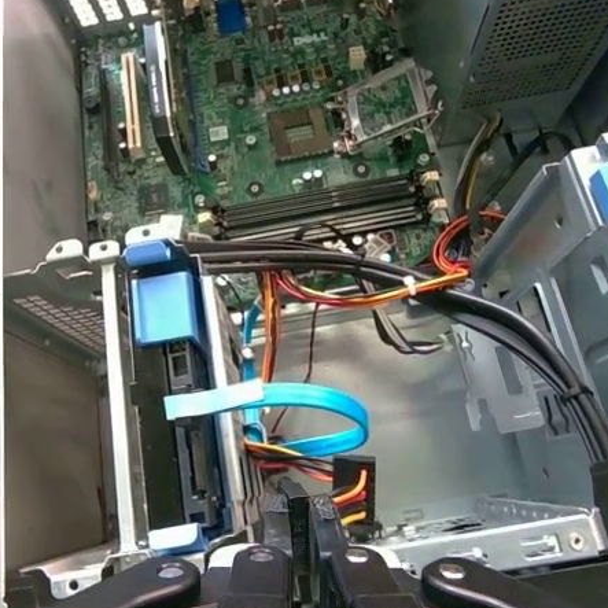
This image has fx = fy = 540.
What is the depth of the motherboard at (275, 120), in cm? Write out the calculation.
True size ~ 25.5 cm
Edge pixels: (84, 120), (433, 120)
Size in pixels = 433 - 84 = 349 px
Depth = focal length * true size / size in pixels = 540 * 25.5 / 349 = 39.5 cm
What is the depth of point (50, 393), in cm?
29.0
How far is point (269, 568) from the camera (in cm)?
10.8
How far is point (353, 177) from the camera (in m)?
0.377
